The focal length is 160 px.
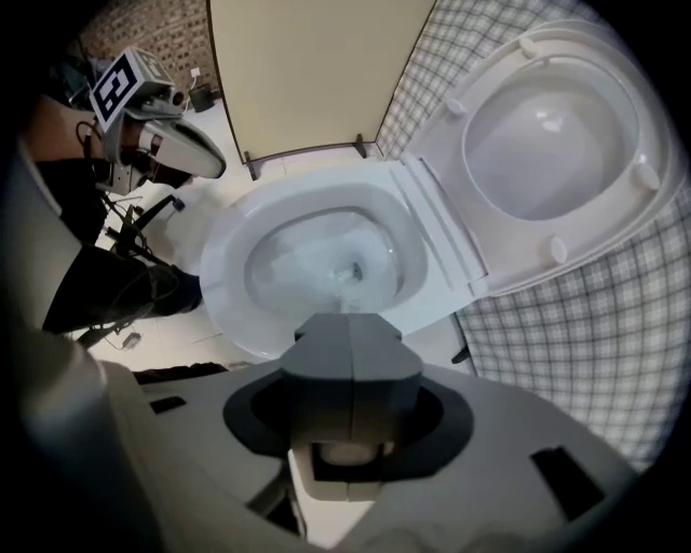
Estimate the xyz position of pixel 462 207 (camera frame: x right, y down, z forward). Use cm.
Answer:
(23.0, -13.1, 27.0)

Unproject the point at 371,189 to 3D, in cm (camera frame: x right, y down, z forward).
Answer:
(5.5, -18.6, 33.2)

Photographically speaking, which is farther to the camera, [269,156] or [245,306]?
[269,156]

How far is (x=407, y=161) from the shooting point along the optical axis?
0.327m

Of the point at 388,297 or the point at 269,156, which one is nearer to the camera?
the point at 388,297

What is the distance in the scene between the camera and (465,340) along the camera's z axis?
0.710 metres

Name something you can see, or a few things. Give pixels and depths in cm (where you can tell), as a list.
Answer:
- bowl [232,254]: 24.2 cm
- pale handle [343,449]

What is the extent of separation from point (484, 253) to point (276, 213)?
40.9cm

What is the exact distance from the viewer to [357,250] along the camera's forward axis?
19.21 inches

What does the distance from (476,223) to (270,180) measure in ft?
3.043

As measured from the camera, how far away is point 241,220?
0.799 ft

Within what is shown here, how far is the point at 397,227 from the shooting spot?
0.367 metres

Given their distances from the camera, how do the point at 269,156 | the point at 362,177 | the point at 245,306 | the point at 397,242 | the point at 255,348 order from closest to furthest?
the point at 255,348, the point at 245,306, the point at 362,177, the point at 397,242, the point at 269,156

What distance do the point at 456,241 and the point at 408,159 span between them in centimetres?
22.4

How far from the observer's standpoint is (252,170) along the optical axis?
2.358 feet

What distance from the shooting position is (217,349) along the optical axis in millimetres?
549

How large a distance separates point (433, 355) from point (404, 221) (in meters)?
0.652

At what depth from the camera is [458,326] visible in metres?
0.723
